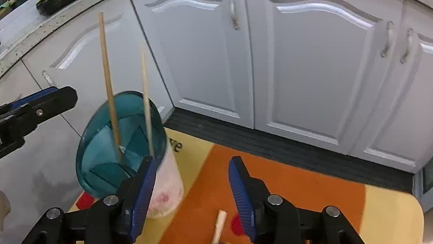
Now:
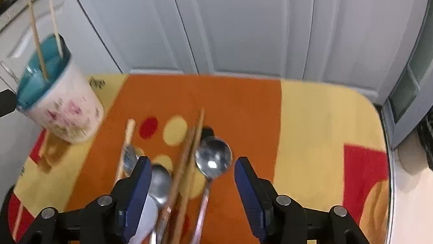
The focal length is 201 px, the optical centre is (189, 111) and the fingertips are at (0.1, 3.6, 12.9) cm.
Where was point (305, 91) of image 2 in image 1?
[381, 198]
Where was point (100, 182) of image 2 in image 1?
out of view
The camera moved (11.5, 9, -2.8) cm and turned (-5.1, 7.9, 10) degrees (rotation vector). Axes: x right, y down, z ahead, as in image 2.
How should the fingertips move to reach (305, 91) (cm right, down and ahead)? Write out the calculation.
Match in image 1: (381, 198)
Lens distortion: too large to triangulate
Depth ≈ 23.7 cm
Right of the camera ≈ 15.7 cm
Down from the camera ≈ -2.7 cm
Offset = (right, down, depth) - fingertips = (15.7, -2.7, 23.7) - (0.1, 3.6, 12.9) = (15.6, -6.3, 10.8) cm
If I closed now, would that point be between the fingertips? no
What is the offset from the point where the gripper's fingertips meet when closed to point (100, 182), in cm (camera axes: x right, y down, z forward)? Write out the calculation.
Match in image 1: out of view, so can't triangulate
Depth ≈ 23.9 cm
Right of the camera ≈ -12.0 cm
Down from the camera ≈ 9.5 cm
Offset = (right, down, depth) - fingertips = (-12.0, 9.5, 23.9) - (0.1, 3.6, 12.9) = (-12.1, 5.9, 11.0) cm
If I closed now, would that point be between the fingertips? no
